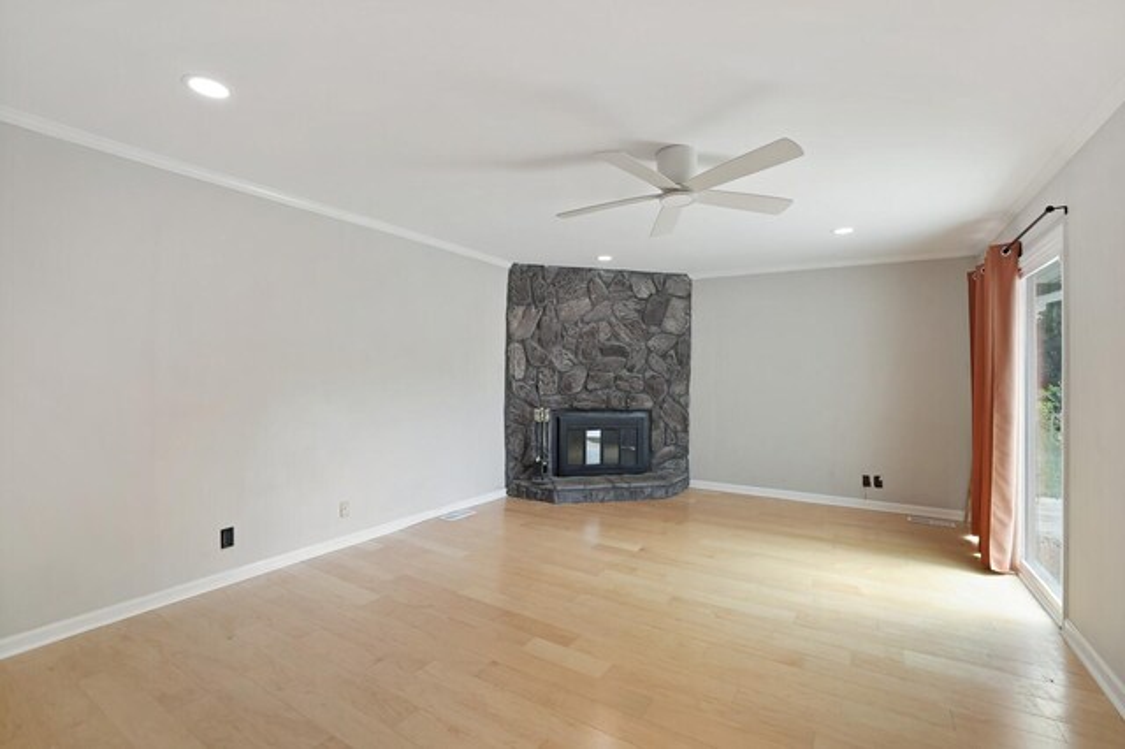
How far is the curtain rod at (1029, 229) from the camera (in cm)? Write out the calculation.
Opposite edges: (1001, 250), (1067, 206)
Real size ≈ 43.8 cm
Size in the image = √((1067 − 1001)² + (250 − 206)²) = 79 px
Focal length ≈ 490 px
Distance = focal length × real size / size in the image = 490 × 43.8 / 79 = 271.7 cm
